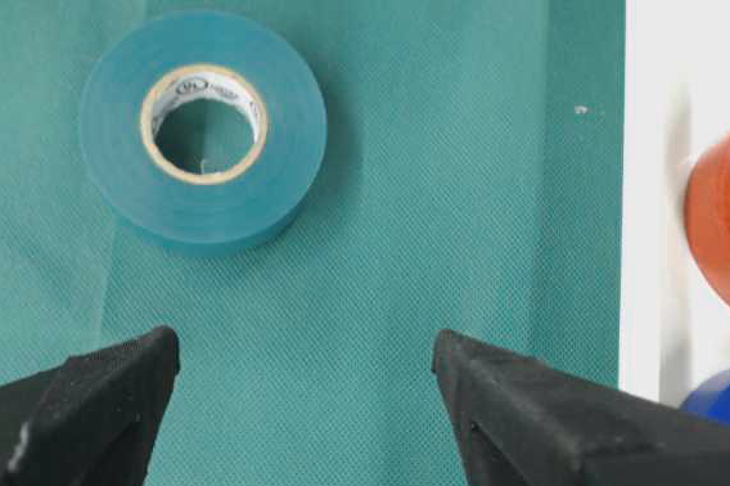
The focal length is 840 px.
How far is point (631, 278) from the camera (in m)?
0.226
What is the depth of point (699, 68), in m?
0.282
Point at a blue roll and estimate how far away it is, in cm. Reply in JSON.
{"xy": [183, 58], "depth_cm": 24.9}
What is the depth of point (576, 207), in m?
0.270
